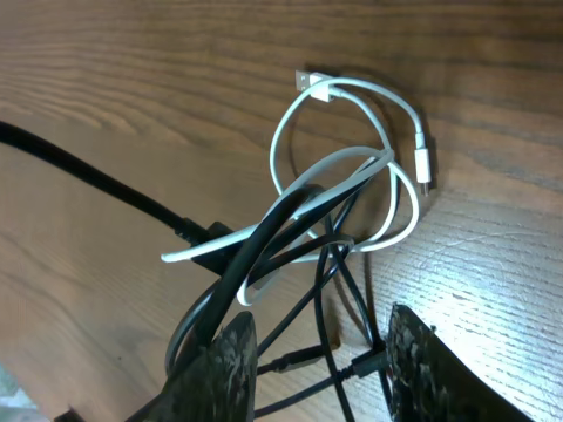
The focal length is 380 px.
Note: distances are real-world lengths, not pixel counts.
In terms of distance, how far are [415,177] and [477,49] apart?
0.217 ft

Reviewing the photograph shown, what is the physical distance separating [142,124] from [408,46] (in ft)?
0.789

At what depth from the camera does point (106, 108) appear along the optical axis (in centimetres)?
37.5

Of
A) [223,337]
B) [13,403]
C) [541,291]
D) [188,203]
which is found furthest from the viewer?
[13,403]

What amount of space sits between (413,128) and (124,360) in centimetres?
38.6

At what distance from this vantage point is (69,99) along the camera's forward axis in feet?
1.375

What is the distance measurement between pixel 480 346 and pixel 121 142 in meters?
0.336

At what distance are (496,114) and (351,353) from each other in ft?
0.524

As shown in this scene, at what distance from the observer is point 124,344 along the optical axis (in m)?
0.415

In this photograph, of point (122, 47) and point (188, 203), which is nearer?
point (188, 203)

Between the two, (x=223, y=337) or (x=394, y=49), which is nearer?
(x=223, y=337)

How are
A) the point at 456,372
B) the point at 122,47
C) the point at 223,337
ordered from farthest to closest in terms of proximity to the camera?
the point at 122,47 → the point at 223,337 → the point at 456,372

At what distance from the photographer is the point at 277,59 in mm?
240

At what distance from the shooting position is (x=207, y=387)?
0.067 m

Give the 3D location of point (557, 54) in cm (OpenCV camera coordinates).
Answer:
(11.5, -6.6, 14.8)

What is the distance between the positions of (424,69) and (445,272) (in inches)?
4.08

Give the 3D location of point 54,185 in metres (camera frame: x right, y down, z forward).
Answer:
(-0.266, -0.030, 0.471)

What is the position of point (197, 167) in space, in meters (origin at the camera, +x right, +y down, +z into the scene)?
(-0.064, -0.034, 0.302)

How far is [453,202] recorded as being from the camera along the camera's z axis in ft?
0.601

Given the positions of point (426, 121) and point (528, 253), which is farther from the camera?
point (426, 121)

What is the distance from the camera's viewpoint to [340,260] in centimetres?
22.7

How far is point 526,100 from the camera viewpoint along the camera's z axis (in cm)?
15.8

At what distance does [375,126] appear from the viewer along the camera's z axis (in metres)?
0.201
